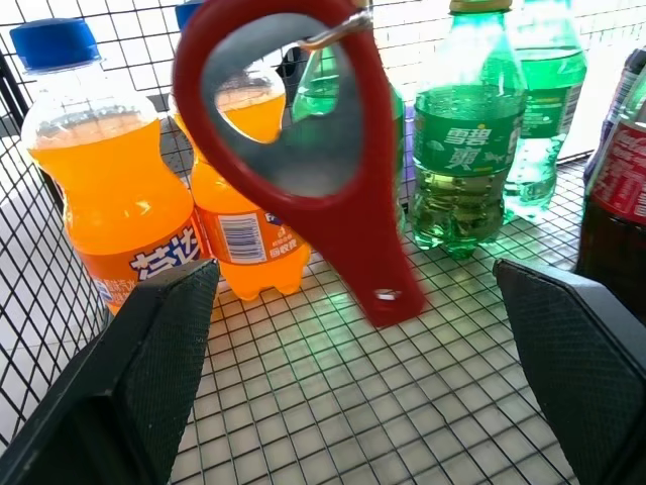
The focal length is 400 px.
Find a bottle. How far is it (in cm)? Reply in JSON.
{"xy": [482, 123], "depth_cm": 22.4}
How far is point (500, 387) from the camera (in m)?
0.182
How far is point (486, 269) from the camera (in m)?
0.260
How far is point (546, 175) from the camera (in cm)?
28.8
